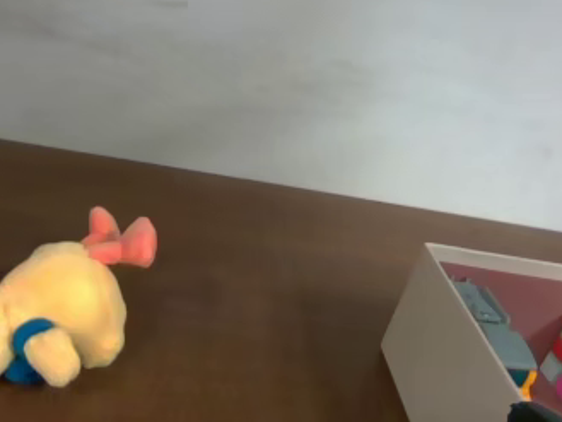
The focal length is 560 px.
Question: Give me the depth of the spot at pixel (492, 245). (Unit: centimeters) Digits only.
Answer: 62.8

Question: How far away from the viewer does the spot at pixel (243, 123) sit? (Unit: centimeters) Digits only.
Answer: 60.3

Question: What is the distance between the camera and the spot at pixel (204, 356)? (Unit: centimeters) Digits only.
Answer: 35.8

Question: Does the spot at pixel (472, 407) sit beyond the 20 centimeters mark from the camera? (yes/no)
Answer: Yes

